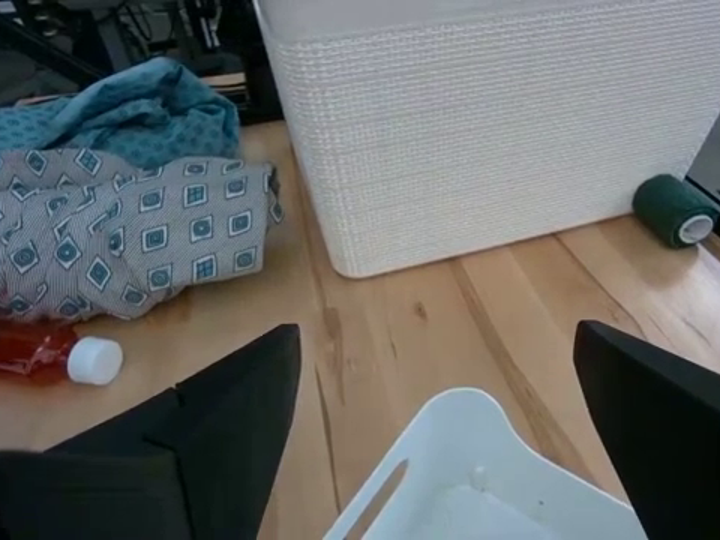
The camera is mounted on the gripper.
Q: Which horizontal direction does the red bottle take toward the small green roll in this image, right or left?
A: right
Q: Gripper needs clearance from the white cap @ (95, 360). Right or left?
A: right
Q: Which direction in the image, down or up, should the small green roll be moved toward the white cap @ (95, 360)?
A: down
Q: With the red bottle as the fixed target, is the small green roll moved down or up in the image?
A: down
